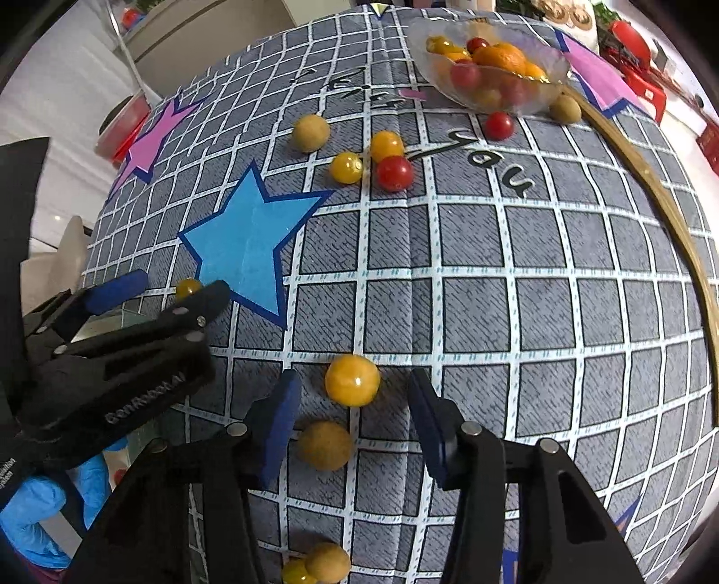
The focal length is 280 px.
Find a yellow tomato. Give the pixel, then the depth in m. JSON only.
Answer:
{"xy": [352, 380], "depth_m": 0.115}

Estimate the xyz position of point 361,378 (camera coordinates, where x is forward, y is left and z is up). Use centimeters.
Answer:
(11.5, -0.4, -3.0)

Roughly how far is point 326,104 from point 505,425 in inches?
10.14

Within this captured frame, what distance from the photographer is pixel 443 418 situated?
7.6 cm

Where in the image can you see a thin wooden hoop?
(665, 202)

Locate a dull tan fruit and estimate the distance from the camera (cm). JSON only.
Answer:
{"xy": [325, 445], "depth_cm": 11.1}

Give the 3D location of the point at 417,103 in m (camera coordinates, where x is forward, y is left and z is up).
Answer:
(0.165, -0.049, 0.155)

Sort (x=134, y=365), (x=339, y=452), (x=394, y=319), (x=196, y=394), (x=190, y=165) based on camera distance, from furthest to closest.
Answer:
(x=190, y=165), (x=196, y=394), (x=394, y=319), (x=339, y=452), (x=134, y=365)

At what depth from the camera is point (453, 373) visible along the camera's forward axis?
0.400 feet

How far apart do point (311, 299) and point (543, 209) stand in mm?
146

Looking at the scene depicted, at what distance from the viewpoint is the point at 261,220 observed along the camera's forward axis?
172 mm

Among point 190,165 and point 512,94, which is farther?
point 190,165

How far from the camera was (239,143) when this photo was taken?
0.200m

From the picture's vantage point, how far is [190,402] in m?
0.157

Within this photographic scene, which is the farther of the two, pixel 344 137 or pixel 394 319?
pixel 344 137

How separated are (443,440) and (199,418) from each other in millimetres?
158

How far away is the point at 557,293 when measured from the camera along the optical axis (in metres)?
0.115

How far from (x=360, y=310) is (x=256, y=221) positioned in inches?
3.79

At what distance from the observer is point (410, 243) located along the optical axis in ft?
0.468

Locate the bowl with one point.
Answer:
[494,72]

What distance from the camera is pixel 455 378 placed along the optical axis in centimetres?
12.1
